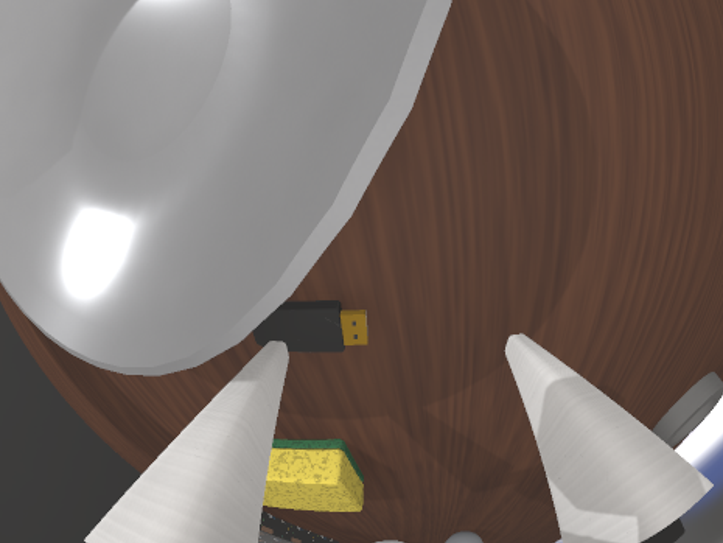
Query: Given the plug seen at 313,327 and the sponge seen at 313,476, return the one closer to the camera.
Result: plug
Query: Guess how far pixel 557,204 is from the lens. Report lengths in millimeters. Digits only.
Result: 84
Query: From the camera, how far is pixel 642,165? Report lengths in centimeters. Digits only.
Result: 7.1
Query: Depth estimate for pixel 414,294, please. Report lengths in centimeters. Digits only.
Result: 10.3
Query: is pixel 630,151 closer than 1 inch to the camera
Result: Nope.
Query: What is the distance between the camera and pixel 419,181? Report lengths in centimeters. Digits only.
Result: 8.5
